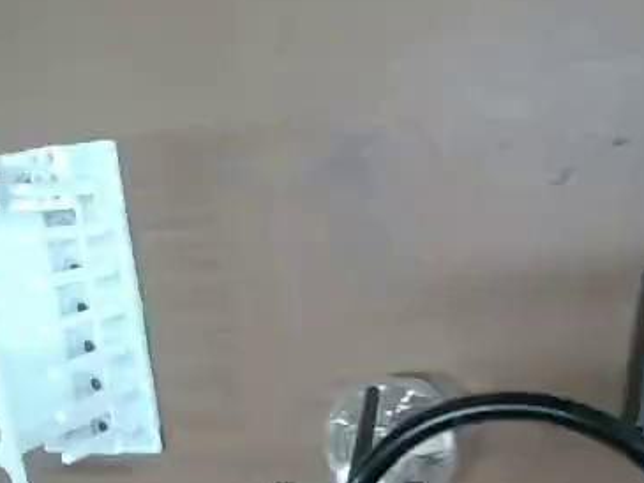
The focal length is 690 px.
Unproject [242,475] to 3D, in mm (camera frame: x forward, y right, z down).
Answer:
(469, -55, 163)

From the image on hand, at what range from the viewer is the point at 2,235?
17.51 inches

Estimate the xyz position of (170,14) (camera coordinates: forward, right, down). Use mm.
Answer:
(454, -94, -141)

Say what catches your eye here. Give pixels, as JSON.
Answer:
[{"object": "black wire ring tripod", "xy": [530, 404]}]

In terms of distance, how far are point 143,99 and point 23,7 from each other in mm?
112

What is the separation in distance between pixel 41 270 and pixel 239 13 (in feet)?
0.724

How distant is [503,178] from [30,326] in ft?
1.038

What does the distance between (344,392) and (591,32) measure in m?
0.255

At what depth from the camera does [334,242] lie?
0.425 meters

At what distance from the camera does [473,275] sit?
393mm

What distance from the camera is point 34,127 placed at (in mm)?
506

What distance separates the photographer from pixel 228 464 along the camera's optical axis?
47.2cm

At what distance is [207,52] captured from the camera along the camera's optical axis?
0.447 m

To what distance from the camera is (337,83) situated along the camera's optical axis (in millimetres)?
415

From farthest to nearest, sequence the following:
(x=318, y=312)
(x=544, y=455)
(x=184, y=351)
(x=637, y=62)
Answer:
(x=184, y=351) > (x=318, y=312) > (x=544, y=455) > (x=637, y=62)

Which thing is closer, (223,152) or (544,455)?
(544,455)

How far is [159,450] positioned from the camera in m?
0.491

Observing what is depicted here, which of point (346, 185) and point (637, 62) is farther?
point (346, 185)
